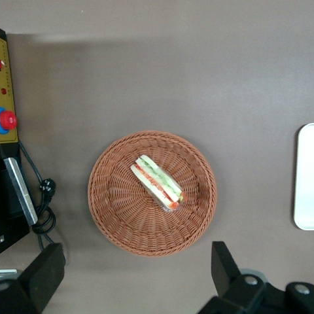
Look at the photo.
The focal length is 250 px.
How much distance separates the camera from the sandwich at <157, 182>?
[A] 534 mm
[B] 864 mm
A

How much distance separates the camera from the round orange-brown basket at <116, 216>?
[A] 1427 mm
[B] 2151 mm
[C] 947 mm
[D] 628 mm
D

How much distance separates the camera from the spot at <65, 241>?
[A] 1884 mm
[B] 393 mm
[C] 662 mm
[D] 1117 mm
C

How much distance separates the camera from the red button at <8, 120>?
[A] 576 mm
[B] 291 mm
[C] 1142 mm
A

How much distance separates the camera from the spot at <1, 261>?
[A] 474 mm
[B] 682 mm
B

